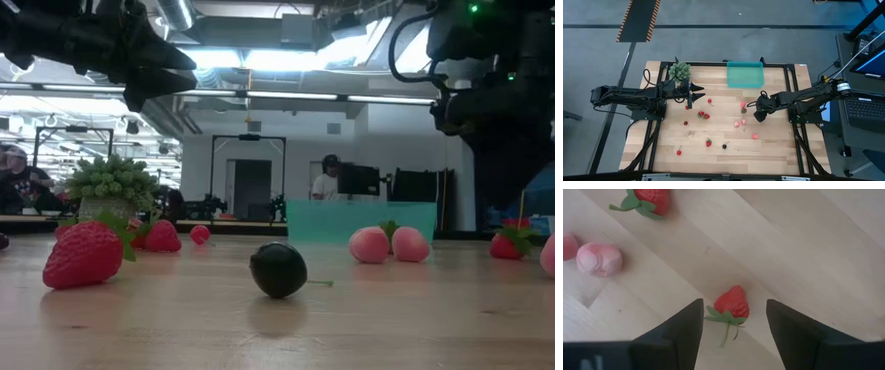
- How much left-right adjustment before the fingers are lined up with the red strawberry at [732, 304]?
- left 0.3 centimeters
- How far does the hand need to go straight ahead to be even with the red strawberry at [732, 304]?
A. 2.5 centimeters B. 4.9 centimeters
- A.
